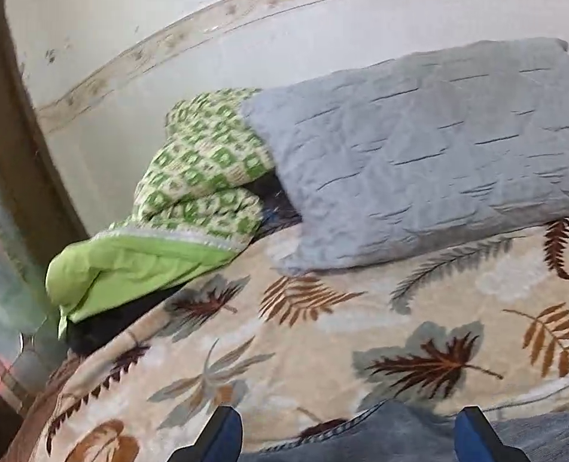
> How far back is the spot at pixel (x=391, y=231) relative to the spot at pixel (x=228, y=388), as seen by the camera?
4.6 inches
> Am I right that the spot at pixel (x=215, y=76) is closer to the camera than the spot at pixel (x=335, y=112), or not? (yes/no)
no
> From where the camera stands, is the spot at pixel (x=114, y=79) or the spot at pixel (x=157, y=284) closer?
the spot at pixel (x=157, y=284)
> What's the depth to the spot at pixel (x=544, y=323)?
12.7 inches
> Based on this photo, what's the distance between the spot at pixel (x=228, y=388) and the spot at pixel (x=114, y=79)?
39.2 inches
